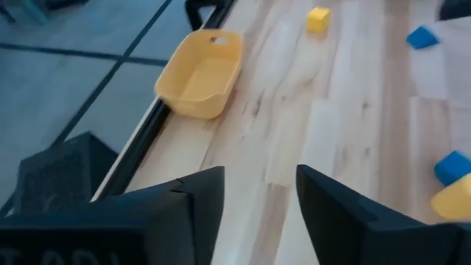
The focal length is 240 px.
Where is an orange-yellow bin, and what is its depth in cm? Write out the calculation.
Pixel: (199, 76)
Edges: (171, 57), (233, 84)
Apparent span = √((233 − 171)² + (84 − 57)²) = 68 px
Actual span ≈ 11.4 cm
Depth = focal length × actual span ÷ apparent span = 240 × 11.4 ÷ 68 = 40.2 cm
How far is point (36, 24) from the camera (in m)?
2.687
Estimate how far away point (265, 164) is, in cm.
32.5
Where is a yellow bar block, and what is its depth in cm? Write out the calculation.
Pixel: (318, 19)
Edges: (307, 18), (329, 21)
Apparent span = √((329 − 307)² + (21 − 18)²) = 22 px
Actual span ≈ 4.1 cm
Depth = focal length × actual span ÷ apparent span = 240 × 4.1 ÷ 22 = 44.7 cm
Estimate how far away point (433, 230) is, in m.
0.039
